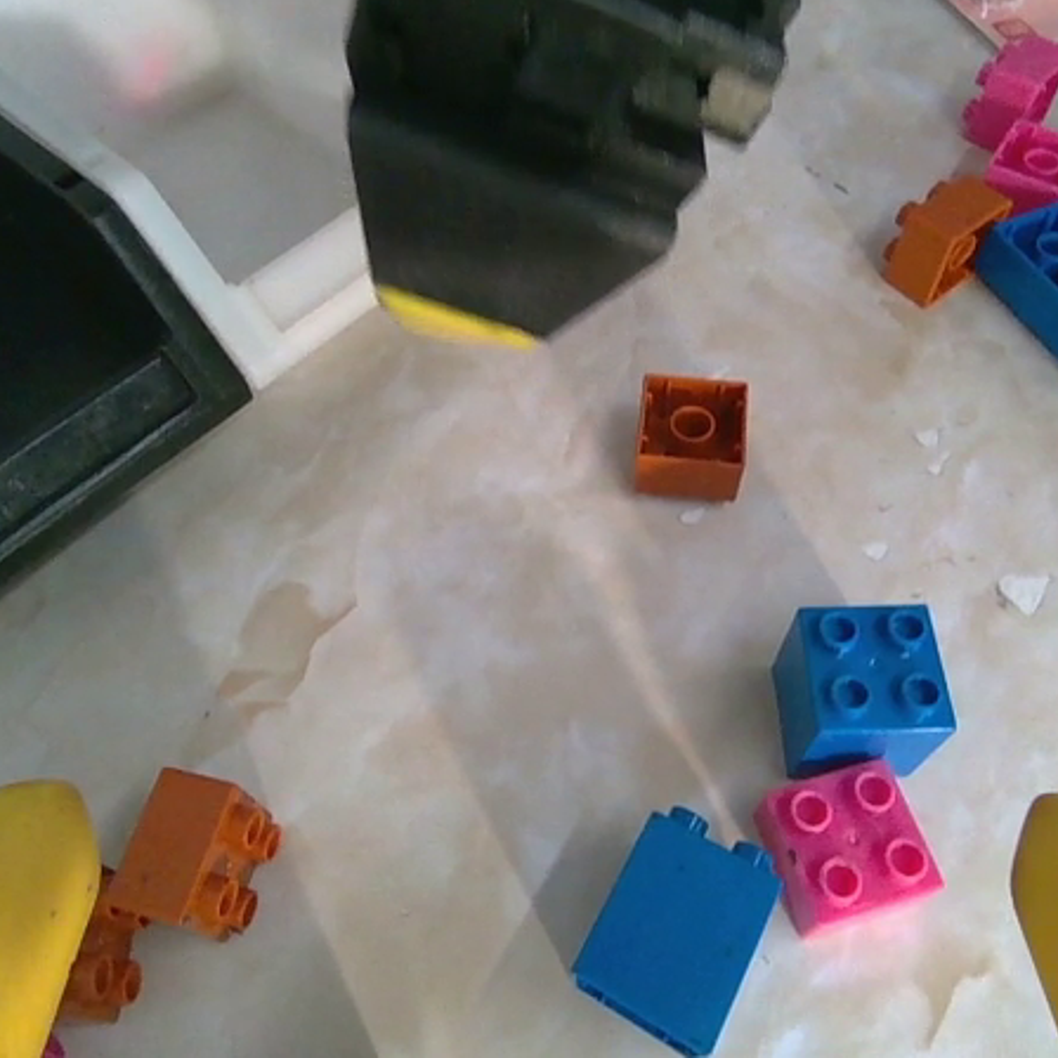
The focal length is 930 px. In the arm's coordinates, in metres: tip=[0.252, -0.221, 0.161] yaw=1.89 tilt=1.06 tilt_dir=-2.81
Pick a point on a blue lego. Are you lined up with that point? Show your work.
Blue lego: pixel (671, 941)
Going straight down, the gripper lands at: (568, 1008)
Gap right in the image ≈ 0.022 m
Gap up in the image ≈ 0.009 m
Image right, in the arm's axes = (cos(yaw), sin(yaw)) = (cos(1.89), sin(1.89)) = (-0.314, 0.949)
Image up, in the arm's axes = (-sin(yaw), cos(yaw)) = (-0.949, -0.314)
Move = gap right * image right + gap up * image up = 0.022 * (-0.314, 0.949) + 0.009 * (-0.949, -0.314) = (-0.015, 0.018) m
Target = tip + move = (0.252, -0.221) + (-0.015, 0.018) = (0.237, -0.203) m
Distance to move = sqrt((-0.015)^2 + 0.018^2) = 0.023 m
Lined up (within 0.02 m)? 0.023 >= 0.02, so no
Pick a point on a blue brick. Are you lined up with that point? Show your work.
Blue brick: pixel (860, 686)
Going straight down, the gripper lands at: (568, 1008)
Gap right in the image ≈ 0.068 m
Gap up in the image ≈ 0.061 m
Image right, in the arm's axes = (cos(yaw), sin(yaw)) = (cos(1.89), sin(1.89)) = (-0.314, 0.949)
Image up, in the arm's axes = (-sin(yaw), cos(yaw)) = (-0.949, -0.314)
Move = gap right * image right + gap up * image up = 0.068 * (-0.314, 0.949) + 0.061 * (-0.949, -0.314) = (-0.079, 0.045) m
Target = tip + move = (0.252, -0.221) + (-0.079, 0.045) = (0.173, -0.176) m
Distance to move = sqrt((-0.079)^2 + 0.045^2) = 0.091 m
Lined up (within 0.02 m)? 0.091 >= 0.02, so no
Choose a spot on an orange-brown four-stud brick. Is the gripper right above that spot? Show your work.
Orange-brown four-stud brick: pixel (199, 839)
Going straight down, the gripper lands at: (568, 1008)
Gap right in the image ≈ -0.082 m
Gap up in the image ≈ 0.029 m
Image right, in the arm's axes = (cos(yaw), sin(yaw)) = (cos(1.89), sin(1.89)) = (-0.314, 0.949)
Image up, in the arm's axes = (-sin(yaw), cos(yaw)) = (-0.949, -0.314)
Move = gap right * image right + gap up * image up = -0.082 * (-0.314, 0.949) + 0.029 * (-0.949, -0.314) = (-0.002, -0.087) m
Target = tip + move = (0.252, -0.221) + (-0.002, -0.087) = (0.250, -0.308) m
Distance to move = sqrt((-0.002)^2 + (-0.087)^2) = 0.087 m
Lined up (within 0.02 m)? 0.087 >= 0.02, so no
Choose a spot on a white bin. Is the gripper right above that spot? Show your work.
White bin: pixel (168, 55)
Going straight down, the gripper lands at: (568, 1008)
Gap right in the image ≈ -0.158 m
Gap up in the image ≈ 0.334 m
Image right, in the arm's axes = (cos(yaw), sin(yaw)) = (cos(1.89), sin(1.89)) = (-0.314, 0.949)
Image up, in the arm's axes = (-sin(yaw), cos(yaw)) = (-0.949, -0.314)
Move = gap right * image right + gap up * image up = -0.158 * (-0.314, 0.949) + 0.334 * (-0.949, -0.314) = (-0.267, -0.255) m
Target = tip + move = (0.252, -0.221) + (-0.267, -0.255) = (-0.015, -0.476) m
Distance to move = sqrt((-0.267)^2 + (-0.255)^2) = 0.369 m
Lined up (within 0.02 m)? 0.369 >= 0.02, so no
